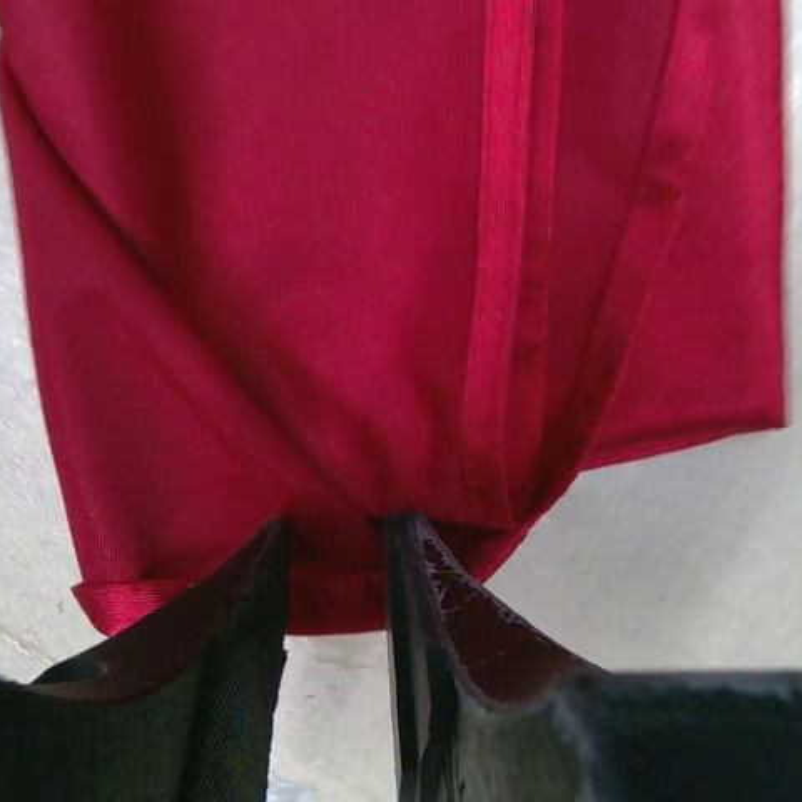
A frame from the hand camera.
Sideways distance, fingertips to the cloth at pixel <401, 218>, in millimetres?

With respect to the gripper tips, the lateral displacement of the cloth at pixel <401, 218> is 11 mm right.

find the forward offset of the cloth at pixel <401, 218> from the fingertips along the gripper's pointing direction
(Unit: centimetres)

Looking down the gripper's axis, the fingertips are behind the cloth at pixel <401, 218> by 3.6 cm.

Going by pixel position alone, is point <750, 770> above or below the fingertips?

In the picture, point <750, 770> is below the fingertips.

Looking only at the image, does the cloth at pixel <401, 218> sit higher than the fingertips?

Yes.

